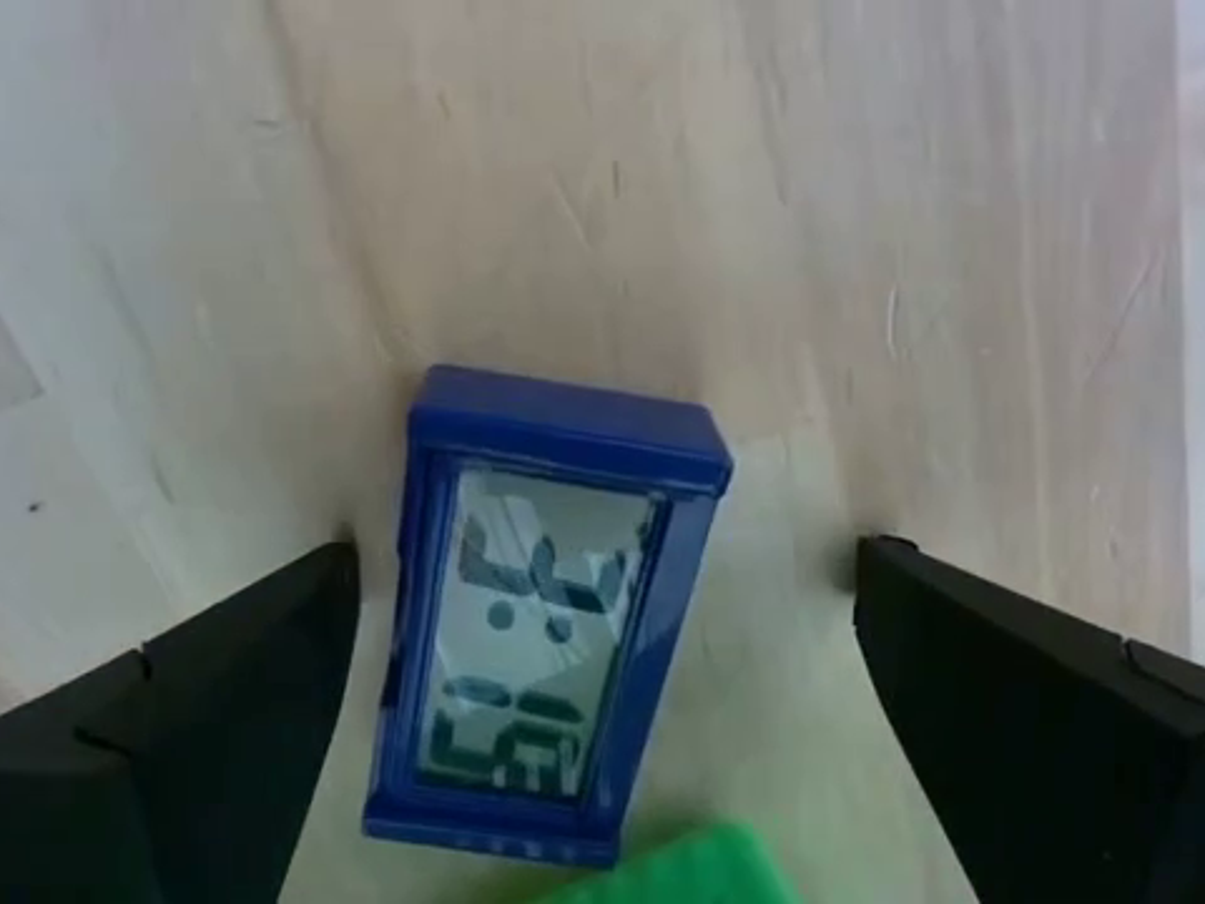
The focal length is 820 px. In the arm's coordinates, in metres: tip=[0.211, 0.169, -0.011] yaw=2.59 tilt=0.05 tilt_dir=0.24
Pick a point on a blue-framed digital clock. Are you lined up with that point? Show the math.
Blue-framed digital clock: at (538, 616)
Going straight down, the gripper lands at: (628, 586)
Offset right in the image ≈ -0.011 m
Offset up in the image ≈ 0.000 m
Image right, in the arm's axes = (cos(yaw), sin(yaw)) = (cos(2.59), sin(2.59)) = (-0.852, 0.524)
Image up, in the arm's axes = (-sin(yaw), cos(yaw)) = (-0.524, -0.852)
Move = offset right × image right + offset up × image up = -0.011 × (-0.852, 0.524) + 0.000 × (-0.524, -0.852) = (0.009, -0.006) m
New position = tip + move = (0.211, 0.169) + (0.009, -0.006) = (0.220, 0.163) m
Distance to move = √(0.009² + (-0.006)²) = 0.011 m
Lined up (within 0.02 m)? 0.011 < 0.02, so yes
